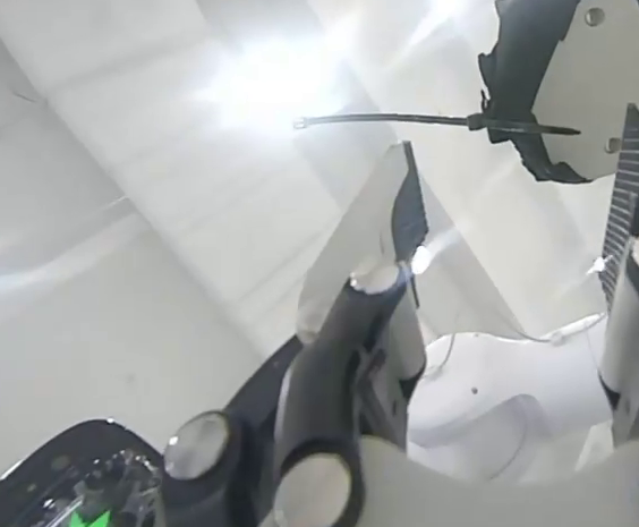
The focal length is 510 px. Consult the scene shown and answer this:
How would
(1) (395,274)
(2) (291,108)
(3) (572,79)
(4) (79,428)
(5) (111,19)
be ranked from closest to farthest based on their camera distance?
(1) (395,274)
(3) (572,79)
(4) (79,428)
(5) (111,19)
(2) (291,108)

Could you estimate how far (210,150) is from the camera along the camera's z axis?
4.928 m

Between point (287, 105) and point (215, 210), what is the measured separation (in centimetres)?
115.4

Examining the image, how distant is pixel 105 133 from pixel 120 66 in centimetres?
54.3

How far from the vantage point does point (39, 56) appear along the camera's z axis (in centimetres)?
455.0

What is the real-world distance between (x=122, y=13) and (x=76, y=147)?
3.721 ft

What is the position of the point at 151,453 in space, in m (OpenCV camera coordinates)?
(-0.145, 0.176, 0.665)

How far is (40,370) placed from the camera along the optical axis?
5068 mm

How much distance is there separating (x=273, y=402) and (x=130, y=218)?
17.034 feet

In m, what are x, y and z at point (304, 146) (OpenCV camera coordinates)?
(-0.149, -1.166, 5.302)

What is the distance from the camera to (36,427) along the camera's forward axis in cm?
507.9

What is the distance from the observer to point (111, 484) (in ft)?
2.106

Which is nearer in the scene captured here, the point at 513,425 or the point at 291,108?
the point at 513,425

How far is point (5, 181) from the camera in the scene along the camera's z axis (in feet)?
15.822

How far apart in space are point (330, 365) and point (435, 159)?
17.139 feet

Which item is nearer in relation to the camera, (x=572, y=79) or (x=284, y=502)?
(x=284, y=502)

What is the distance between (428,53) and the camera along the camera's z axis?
5318 millimetres

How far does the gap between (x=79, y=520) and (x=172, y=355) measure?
4.791 meters

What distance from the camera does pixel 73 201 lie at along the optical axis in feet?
16.222

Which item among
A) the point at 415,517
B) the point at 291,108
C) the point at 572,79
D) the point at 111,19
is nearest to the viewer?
the point at 415,517

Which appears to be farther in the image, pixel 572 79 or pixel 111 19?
pixel 111 19

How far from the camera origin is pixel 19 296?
4966mm

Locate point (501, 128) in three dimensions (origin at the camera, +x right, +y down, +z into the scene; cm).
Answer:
(4.7, -3.5, 12.8)
